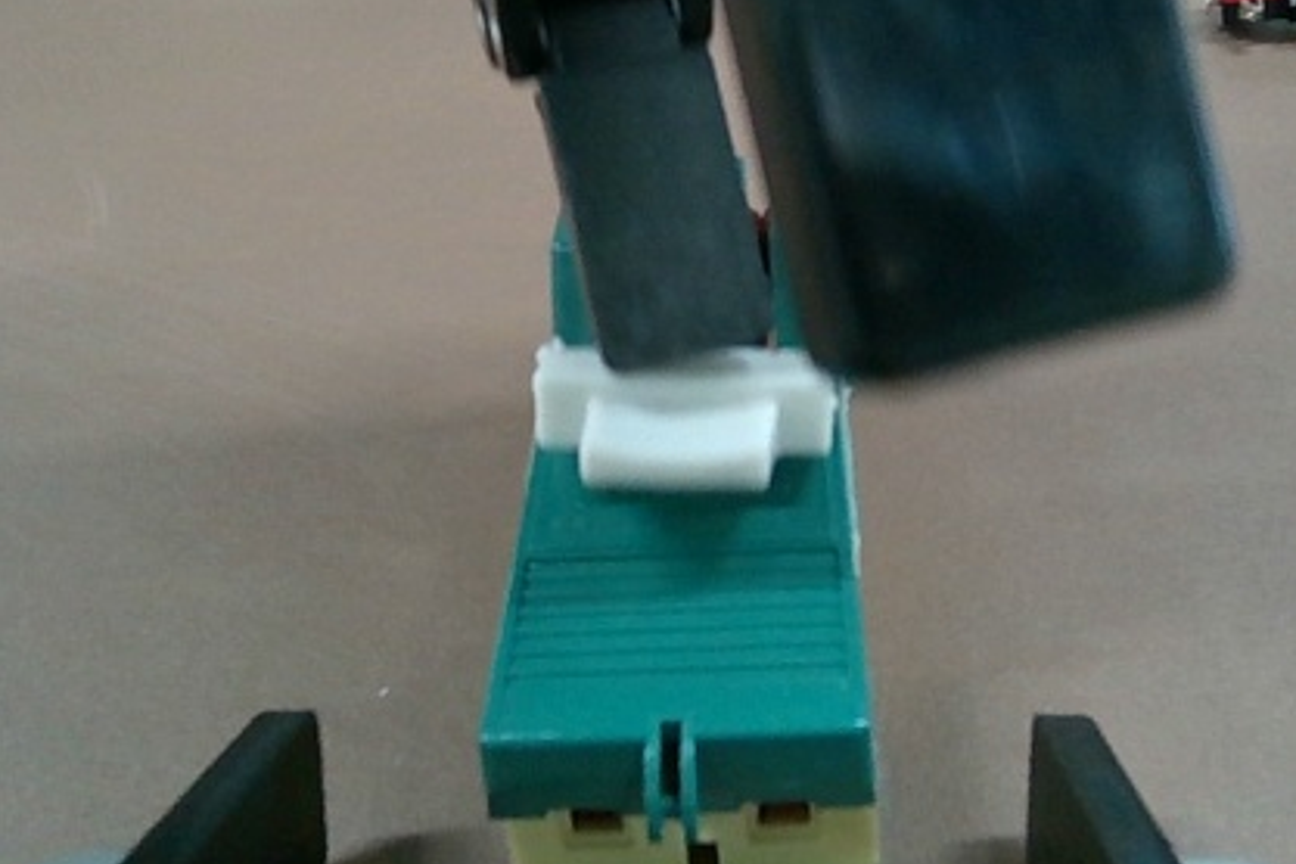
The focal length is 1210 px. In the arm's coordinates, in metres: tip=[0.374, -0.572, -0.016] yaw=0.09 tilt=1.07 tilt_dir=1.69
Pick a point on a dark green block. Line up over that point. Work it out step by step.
Dark green block: pixel (682, 629)
Spot straight below the gripper: (673, 785)
Gap right in the picture ≈ 0.005 m
Gap up in the picture ≈ -0.005 m (measured parallel to the ground, though from here the point appears above the landing spot)
Picture right, in the arm's axes = (cos(yaw), sin(yaw)) = (cos(0.09), sin(0.09)) = (0.996, 0.090)
Picture up, in the arm's axes = (-sin(yaw), cos(yaw)) = (-0.090, 0.996)
Move = gap right * picture right + gap up * picture up = 0.005 * (0.996, 0.090) + (-0.005) * (-0.090, 0.996) = (0.005, -0.005) m
Target = tip + move = (0.374, -0.572) + (0.005, -0.005) = (0.379, -0.577) m
Distance to move = sqrt(0.005^2 + (-0.005)^2) = 0.007 m
Lined up to begin with (within 0.02 m)? 0.007 < 0.02, so yes
